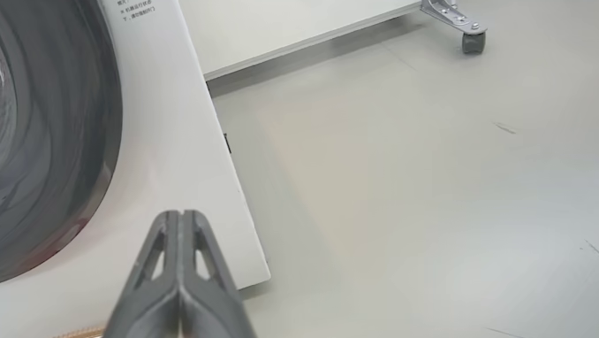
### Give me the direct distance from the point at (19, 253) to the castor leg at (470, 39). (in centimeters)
93.8 cm

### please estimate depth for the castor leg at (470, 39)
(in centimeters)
100.8 cm

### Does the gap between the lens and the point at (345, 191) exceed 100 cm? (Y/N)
N

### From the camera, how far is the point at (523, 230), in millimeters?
645 mm

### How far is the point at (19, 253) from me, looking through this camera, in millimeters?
409 mm

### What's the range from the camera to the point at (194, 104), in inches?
17.2 in

